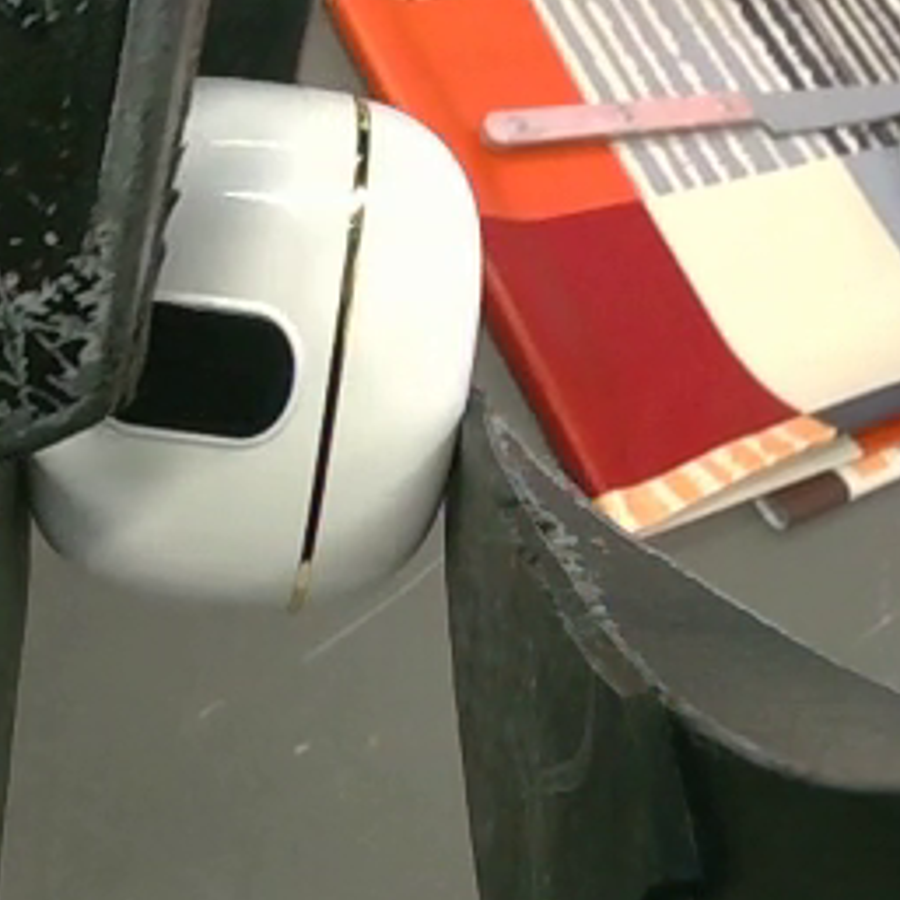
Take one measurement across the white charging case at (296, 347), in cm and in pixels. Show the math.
Actual size ≈ 5.2 cm
Edge pixels: (187, 597), (399, 112)
Size in the image = √((399 - 187)² + (597 - 112)²) = 529 px
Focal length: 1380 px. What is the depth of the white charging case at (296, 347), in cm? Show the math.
Depth = focal length · actual size / size in the image = 1380 · 5.2 / 529 = 13.6 cm
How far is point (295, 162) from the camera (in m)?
0.129
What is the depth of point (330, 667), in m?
0.338
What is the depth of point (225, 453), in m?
0.130
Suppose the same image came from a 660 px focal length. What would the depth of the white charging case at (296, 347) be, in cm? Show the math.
Depth = focal length · actual size / size in the image = 660 · 5.2 / 529 = 6.5 cm
